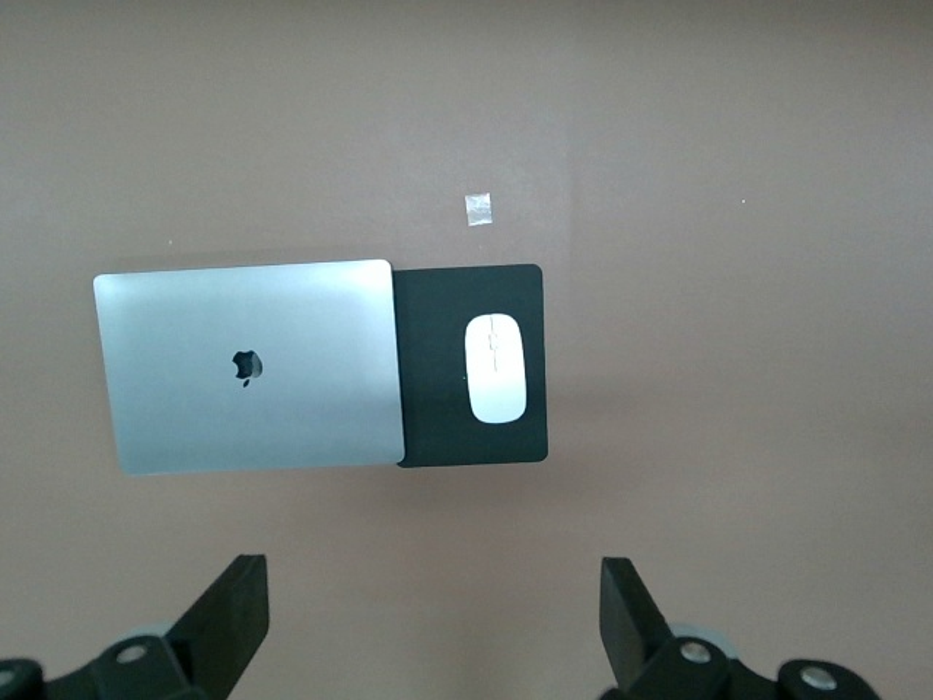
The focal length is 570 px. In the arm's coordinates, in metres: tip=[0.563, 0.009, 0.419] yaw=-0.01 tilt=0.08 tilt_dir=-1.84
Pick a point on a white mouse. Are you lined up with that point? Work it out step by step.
White mouse: at (493, 336)
Where the gripper would land: (469, 350)
Error right in the picture ~ 0.025 m
Error up in the picture ~ 0.014 m
Picture right, in the arm's axes = (cos(yaw), sin(yaw)) = (cos(-0.01), sin(-0.01)) = (1.000, -0.010)
Picture up, in the arm's axes = (-sin(yaw), cos(yaw)) = (0.010, 1.000)
Move = error right * picture right + error up * picture up = 0.025 * (1.000, -0.010) + 0.014 * (0.010, 1.000) = (0.025, 0.014) m
Target = tip + move = (0.563, 0.009) + (0.025, 0.014) = (0.588, 0.023) m
Length of the move = sqrt(0.025**2 + 0.014**2) = 0.029 m
Lined up (within 0.02 m)? 0.029 >= 0.02, so no
